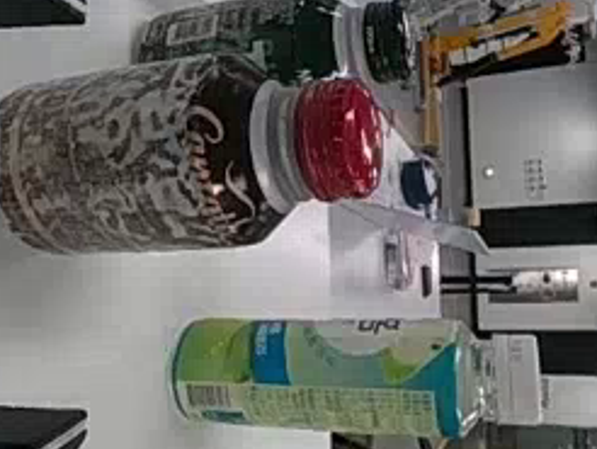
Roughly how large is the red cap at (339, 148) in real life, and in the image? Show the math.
Physical size ≈ 3.6 cm
Opposite edges: (339, 81), (339, 197)
Size in pixels = 197 − 81 = 116 px
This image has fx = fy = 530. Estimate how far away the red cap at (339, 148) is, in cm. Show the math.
Distance from the camera = focal length × physical size ÷ size in pixels = 530 × 3.6 ÷ 116 = 16.4 cm
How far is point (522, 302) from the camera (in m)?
7.852
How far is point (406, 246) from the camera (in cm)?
123.6
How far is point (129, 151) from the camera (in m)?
0.155
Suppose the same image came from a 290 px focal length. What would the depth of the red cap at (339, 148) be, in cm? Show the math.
Distance from the camera = focal length × physical size ÷ size in pixels = 290 × 3.6 ÷ 116 = 9.0 cm
